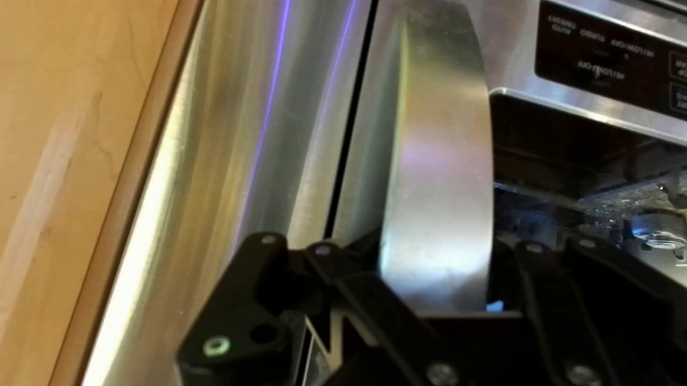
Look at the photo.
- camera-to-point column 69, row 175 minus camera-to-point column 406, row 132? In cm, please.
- The offset in depth of point column 69, row 175 relative to point column 406, row 132 is 8.7 cm.
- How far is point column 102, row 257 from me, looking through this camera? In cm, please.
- The distance between the lens and point column 102, row 257 is 21.4 cm.
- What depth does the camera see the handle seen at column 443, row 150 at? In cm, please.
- Along the camera's viewing axis, the handle seen at column 443, row 150 is 13.3 cm out.
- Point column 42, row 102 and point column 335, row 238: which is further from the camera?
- Of point column 42, row 102 and point column 335, row 238, the more remote from the camera is point column 42, row 102.
